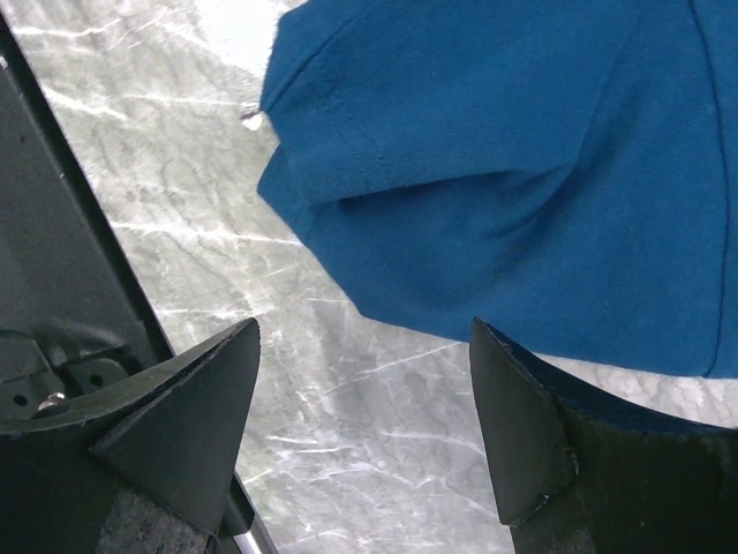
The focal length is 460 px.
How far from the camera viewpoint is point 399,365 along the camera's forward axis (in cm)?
20.2

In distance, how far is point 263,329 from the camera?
0.199m

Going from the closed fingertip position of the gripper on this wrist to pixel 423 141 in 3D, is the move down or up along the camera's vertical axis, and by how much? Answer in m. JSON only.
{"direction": "up", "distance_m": 0.058}

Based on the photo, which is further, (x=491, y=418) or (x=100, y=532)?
(x=491, y=418)

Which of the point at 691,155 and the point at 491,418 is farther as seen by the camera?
the point at 691,155

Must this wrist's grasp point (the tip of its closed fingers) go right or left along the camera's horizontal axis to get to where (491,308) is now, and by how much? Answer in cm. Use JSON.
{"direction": "right", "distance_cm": 5.2}

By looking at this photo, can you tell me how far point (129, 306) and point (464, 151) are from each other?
0.156 metres

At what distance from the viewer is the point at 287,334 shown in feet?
0.654

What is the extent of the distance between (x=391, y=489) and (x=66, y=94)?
0.224 metres

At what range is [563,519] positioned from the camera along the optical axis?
0.240 ft

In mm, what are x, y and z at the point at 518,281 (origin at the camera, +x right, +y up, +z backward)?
(56, -3, -183)

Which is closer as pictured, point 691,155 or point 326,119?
point 326,119

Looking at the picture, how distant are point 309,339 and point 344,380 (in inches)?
0.99

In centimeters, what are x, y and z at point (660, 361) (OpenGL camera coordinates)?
(12.1, -3.7, -19.3)

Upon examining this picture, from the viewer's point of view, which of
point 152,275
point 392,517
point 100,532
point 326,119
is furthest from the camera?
point 392,517

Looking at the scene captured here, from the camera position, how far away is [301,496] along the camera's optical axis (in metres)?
0.231

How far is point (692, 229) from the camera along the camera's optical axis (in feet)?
0.572

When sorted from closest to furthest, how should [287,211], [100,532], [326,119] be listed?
[100,532], [326,119], [287,211]

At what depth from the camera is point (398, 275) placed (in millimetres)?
177

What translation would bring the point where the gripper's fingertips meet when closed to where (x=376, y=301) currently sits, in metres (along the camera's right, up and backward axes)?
(0.005, 0.008, -0.035)

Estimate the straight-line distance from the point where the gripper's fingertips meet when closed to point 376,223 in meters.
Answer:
0.042

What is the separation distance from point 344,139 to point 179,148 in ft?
0.246

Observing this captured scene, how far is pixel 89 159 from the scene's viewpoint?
0.177m

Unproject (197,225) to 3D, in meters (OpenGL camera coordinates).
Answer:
(-0.074, 0.020, -0.184)

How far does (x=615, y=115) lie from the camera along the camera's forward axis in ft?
0.527

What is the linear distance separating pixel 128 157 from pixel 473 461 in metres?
0.203

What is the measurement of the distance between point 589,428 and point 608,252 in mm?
133
